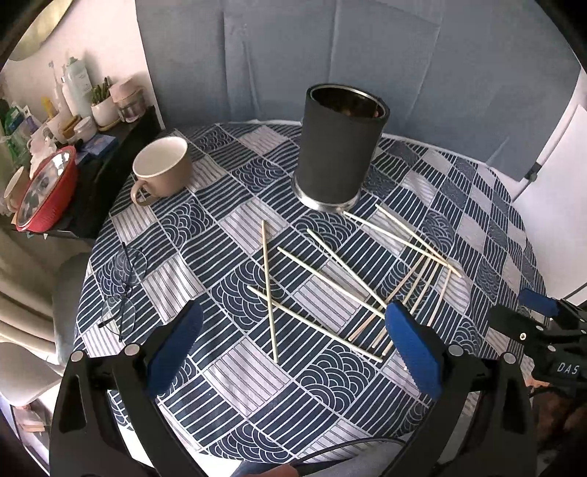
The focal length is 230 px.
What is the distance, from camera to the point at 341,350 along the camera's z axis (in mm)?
242

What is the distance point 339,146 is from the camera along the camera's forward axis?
0.249 meters

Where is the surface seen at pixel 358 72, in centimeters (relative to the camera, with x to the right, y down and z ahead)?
(12.9, -32.7, 34.1)

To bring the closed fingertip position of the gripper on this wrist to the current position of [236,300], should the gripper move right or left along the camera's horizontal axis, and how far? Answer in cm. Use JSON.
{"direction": "left", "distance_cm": 7.0}

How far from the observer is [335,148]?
253 mm

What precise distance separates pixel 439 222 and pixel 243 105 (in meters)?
0.463

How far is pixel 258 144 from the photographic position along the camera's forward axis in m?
0.422

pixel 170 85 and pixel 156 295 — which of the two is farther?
pixel 170 85

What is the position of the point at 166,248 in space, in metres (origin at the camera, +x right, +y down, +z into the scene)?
(-0.184, 0.014, 0.291)

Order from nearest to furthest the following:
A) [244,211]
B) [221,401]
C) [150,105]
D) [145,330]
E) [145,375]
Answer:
[145,375] → [221,401] → [145,330] → [244,211] → [150,105]

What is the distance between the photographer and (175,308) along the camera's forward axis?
0.250 metres

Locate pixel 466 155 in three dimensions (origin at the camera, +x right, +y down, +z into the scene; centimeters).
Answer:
(50.2, -24.3, 47.9)

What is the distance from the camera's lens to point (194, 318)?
0.097 m

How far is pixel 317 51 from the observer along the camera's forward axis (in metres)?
0.310

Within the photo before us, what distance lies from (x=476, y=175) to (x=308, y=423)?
67.9 centimetres

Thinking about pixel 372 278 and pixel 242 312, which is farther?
pixel 372 278

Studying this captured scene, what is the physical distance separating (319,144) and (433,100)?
356mm

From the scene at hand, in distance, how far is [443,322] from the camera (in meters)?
0.262

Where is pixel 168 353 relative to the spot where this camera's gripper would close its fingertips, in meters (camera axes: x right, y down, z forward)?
(-0.049, 0.010, -0.060)

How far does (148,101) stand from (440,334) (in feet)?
2.399

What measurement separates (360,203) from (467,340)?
290 millimetres

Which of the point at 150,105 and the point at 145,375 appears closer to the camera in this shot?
the point at 145,375

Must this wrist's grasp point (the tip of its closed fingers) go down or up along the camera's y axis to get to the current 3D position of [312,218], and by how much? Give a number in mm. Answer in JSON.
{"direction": "up", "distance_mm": 66}

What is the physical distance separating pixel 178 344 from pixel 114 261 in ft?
0.985

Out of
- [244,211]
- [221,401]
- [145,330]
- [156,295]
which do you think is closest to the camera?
[221,401]

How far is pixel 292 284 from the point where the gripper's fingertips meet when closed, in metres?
0.152

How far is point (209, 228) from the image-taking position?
1.031 feet
